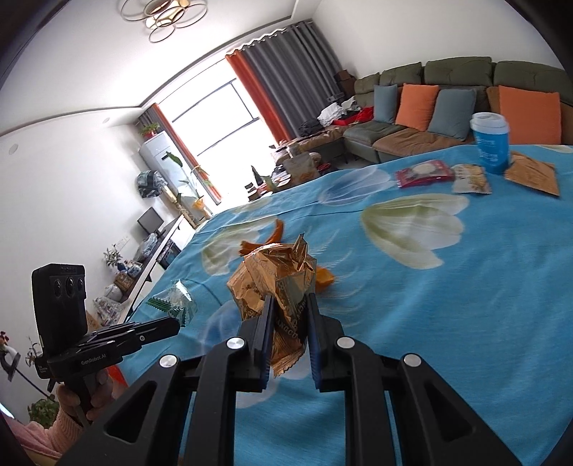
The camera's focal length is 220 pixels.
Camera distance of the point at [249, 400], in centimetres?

around 14.5 centimetres

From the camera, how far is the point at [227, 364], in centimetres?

around 6.8 centimetres

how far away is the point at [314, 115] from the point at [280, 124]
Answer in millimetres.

around 593 millimetres

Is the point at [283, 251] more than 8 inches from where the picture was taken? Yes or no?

no

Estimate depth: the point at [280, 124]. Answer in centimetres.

around 323.4 centimetres

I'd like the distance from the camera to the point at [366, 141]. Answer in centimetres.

around 158.6 centimetres

